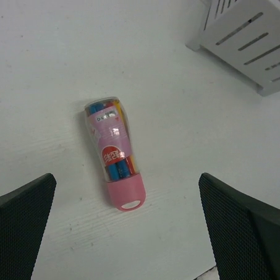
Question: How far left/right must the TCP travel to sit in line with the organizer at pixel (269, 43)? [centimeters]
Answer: 19.5 cm right, approximately.

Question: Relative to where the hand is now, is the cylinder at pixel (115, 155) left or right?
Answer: Should be left.

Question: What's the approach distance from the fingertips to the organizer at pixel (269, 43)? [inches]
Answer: 9.9 in.

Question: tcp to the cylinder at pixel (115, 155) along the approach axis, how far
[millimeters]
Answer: 96 mm.

